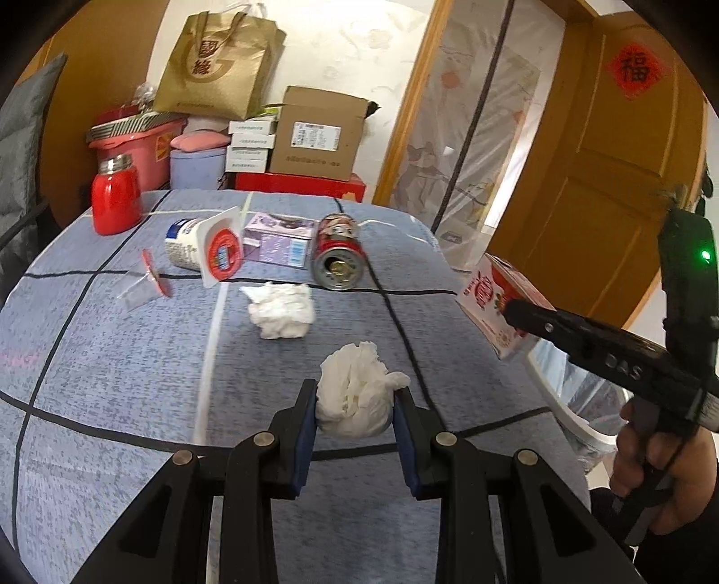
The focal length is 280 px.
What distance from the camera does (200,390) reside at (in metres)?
0.151

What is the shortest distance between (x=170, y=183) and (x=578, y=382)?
111.0 cm

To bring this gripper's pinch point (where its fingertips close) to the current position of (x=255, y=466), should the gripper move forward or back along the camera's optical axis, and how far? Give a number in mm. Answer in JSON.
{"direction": "back", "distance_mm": 67}

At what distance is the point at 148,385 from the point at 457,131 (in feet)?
4.670

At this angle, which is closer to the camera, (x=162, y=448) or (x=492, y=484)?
(x=492, y=484)

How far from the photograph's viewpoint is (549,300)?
0.919 m

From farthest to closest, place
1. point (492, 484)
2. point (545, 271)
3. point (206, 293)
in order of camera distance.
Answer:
point (545, 271)
point (206, 293)
point (492, 484)

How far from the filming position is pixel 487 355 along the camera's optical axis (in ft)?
0.798

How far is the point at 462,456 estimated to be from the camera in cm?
6.9

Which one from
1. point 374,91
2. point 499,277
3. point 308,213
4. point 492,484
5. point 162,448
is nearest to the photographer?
point 492,484

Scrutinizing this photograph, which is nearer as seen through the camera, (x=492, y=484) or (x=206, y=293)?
(x=492, y=484)

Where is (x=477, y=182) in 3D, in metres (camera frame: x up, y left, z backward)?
(0.689, -0.634, -1.234)

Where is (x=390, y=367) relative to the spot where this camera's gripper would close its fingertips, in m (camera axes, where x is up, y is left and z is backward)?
(-0.006, -0.026, -0.078)

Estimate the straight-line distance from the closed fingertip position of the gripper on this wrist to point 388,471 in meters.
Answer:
0.061

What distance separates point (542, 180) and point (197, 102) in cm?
145.7

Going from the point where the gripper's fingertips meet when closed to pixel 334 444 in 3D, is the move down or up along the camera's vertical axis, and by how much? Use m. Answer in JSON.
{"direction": "down", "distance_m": 0.042}

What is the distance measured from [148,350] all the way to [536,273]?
1308 mm

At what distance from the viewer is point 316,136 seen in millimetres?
647

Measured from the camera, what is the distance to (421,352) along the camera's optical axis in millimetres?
229

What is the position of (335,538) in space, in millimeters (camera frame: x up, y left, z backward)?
(-113, 10, -105)

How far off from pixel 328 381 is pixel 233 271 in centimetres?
18.6

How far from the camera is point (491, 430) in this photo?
0.178 m

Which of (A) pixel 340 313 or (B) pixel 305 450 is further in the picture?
(A) pixel 340 313

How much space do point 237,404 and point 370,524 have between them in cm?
10.4

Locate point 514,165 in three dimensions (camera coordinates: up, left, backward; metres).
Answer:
(0.813, -0.866, -1.171)

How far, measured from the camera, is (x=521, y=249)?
1176 millimetres

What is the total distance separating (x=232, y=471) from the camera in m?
0.060
